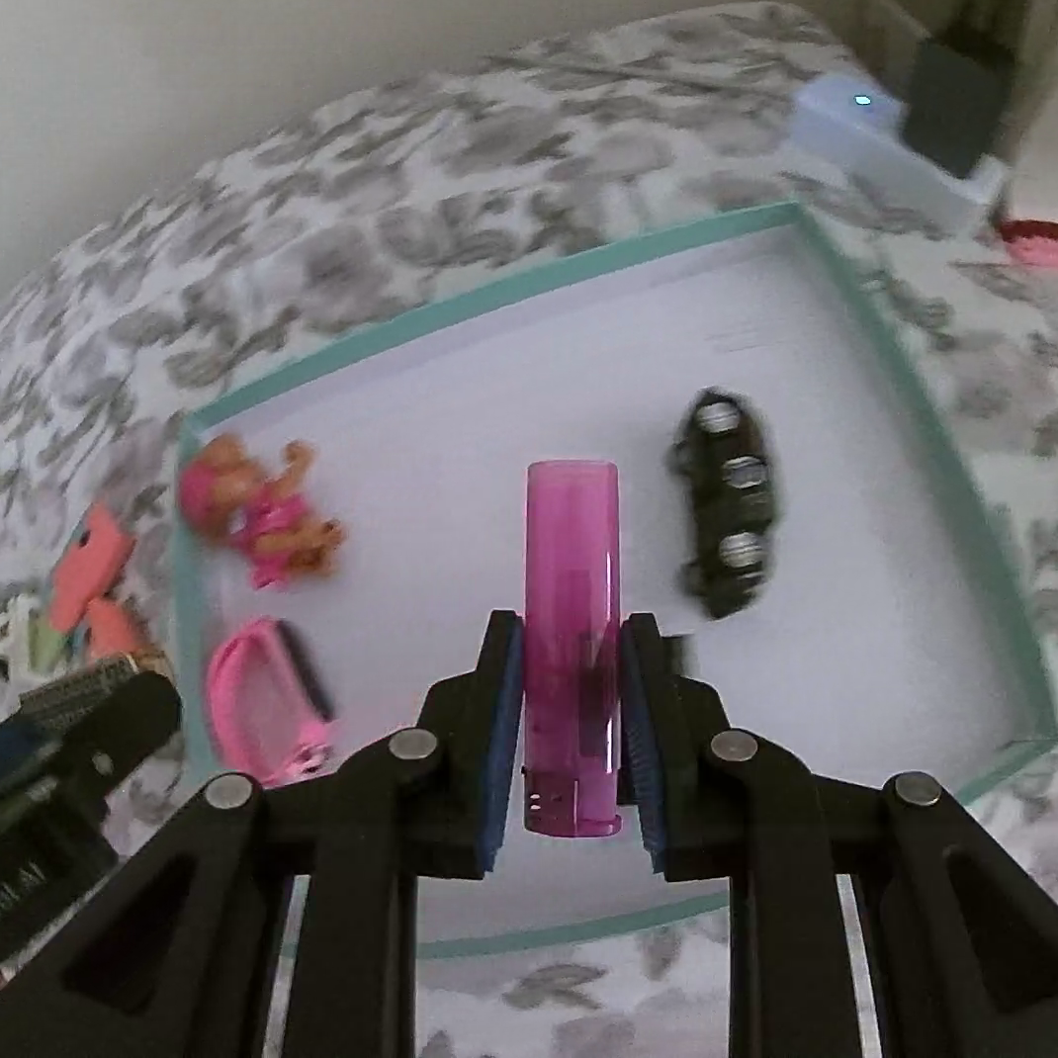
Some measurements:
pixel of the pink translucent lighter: [570, 624]
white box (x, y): [881, 154]
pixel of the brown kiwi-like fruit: brown kiwi-like fruit not visible
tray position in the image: [898, 358]
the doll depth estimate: 8.4 inches
